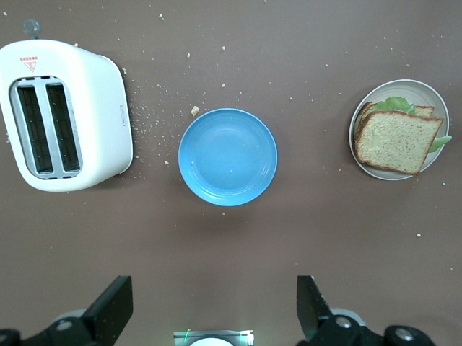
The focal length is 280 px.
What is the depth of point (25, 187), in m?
0.592
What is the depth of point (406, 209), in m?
0.613
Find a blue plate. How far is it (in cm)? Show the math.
Pixel: (228, 151)
Edge pixels: (178, 157), (276, 157)
Size in the image = 276 - 178 = 98 px
Actual size ≈ 19.6 cm
Distance from the camera = focal length · actual size / size in the image = 280 · 19.6 / 98 = 56.0 cm
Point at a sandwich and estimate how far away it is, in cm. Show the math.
Pixel: (395, 131)
Edge pixels: (354, 124), (443, 144)
Size in the image = √((443 - 354)² + (144 - 124)²) = 91 px
Actual size ≈ 17.6 cm
Distance from the camera = focal length · actual size / size in the image = 280 · 17.6 / 91 = 54.2 cm
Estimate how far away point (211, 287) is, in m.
0.652
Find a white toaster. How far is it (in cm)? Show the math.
Pixel: (63, 100)
Edge pixels: (54, 40), (76, 189)
Size in the image = √((76 - 54)² + (189 - 40)²) = 151 px
Actual size ≈ 21.4 cm
Distance from the camera = focal length · actual size / size in the image = 280 · 21.4 / 151 = 39.7 cm
